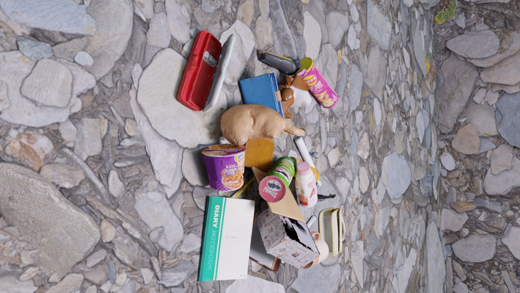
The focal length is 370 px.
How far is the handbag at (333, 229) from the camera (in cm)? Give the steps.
Opposite edges: (332, 208), (334, 256)
Physical span across the view ~ 18.2 cm
Span in pixels = sqrt((334 - 332)**2 + (256 - 208)**2) = 48 px
Distance from the camera = focal length * physical span / span in pixels = 370 * 18.2 / 48 = 140.3 cm
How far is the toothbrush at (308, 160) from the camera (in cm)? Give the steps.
Opposite edges: (296, 136), (320, 186)
Physical span across the view ~ 19.1 cm
Span in pixels = sqrt((320 - 296)**2 + (186 - 136)**2) = 55 px
Distance from the camera = focal length * physical span / span in pixels = 370 * 19.1 / 55 = 128.5 cm
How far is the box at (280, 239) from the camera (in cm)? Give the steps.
Opposite edges: (249, 253), (320, 253)
Physical span across the view ~ 20.4 cm
Span in pixels = 320 - 249 = 71 px
Distance from the camera = focal length * physical span / span in pixels = 370 * 20.4 / 71 = 106.3 cm
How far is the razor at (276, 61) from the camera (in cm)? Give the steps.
Opposite edges: (256, 55), (300, 68)
Physical span across the view ~ 14.1 cm
Span in pixels = sqrt((300 - 256)**2 + (68 - 55)**2) = 46 px
Distance from the camera = focal length * physical span / span in pixels = 370 * 14.1 / 46 = 113.4 cm
